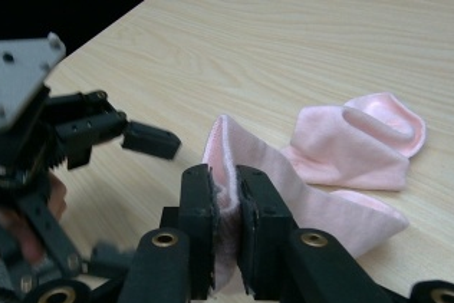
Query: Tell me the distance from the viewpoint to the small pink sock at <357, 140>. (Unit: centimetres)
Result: Maybe 20.0 cm.
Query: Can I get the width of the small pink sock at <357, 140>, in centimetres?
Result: Best guess: 9.6 cm.
